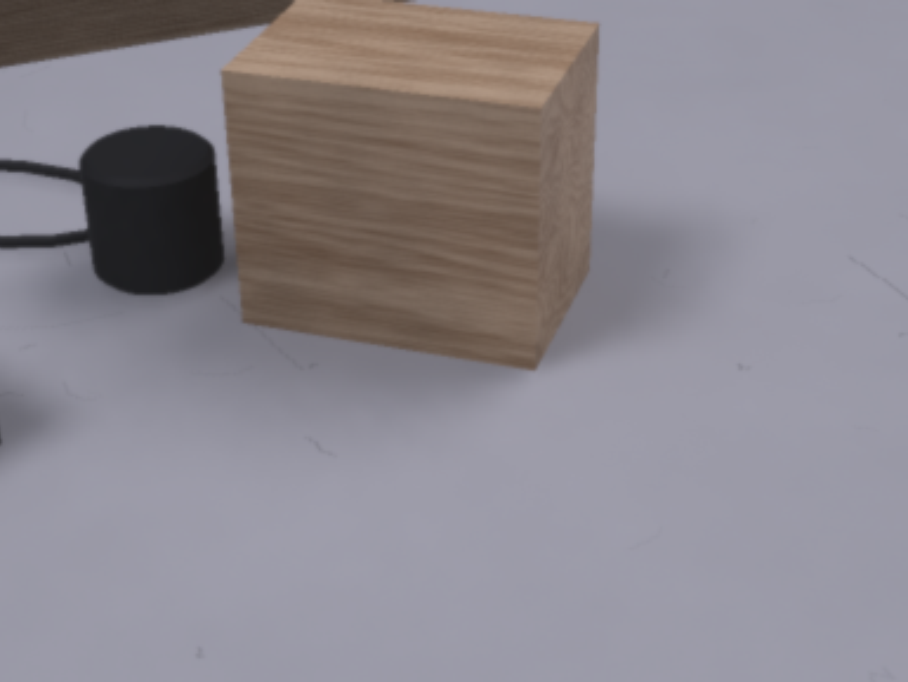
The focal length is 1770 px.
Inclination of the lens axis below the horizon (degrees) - 31°
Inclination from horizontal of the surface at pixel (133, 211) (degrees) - 90°
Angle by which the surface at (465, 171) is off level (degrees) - 90°
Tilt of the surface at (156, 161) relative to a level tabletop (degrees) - 0°
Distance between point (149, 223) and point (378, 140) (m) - 0.06 m
